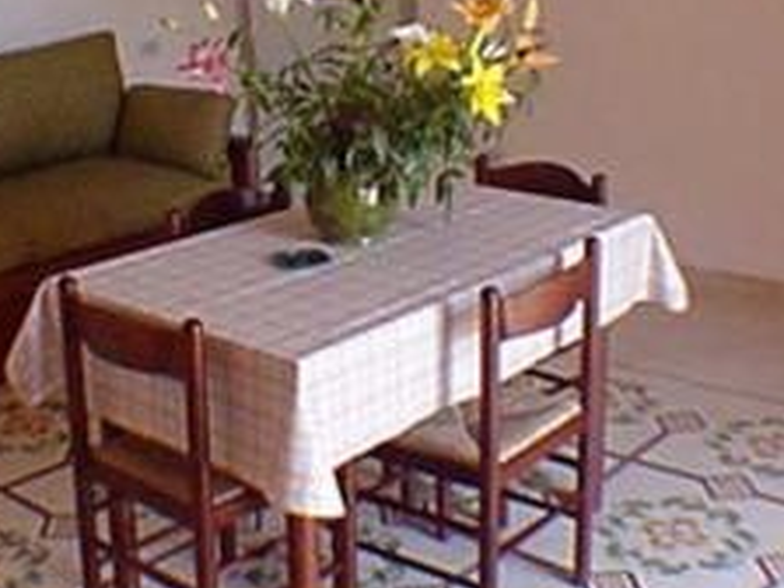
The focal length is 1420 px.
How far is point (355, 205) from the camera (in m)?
3.146
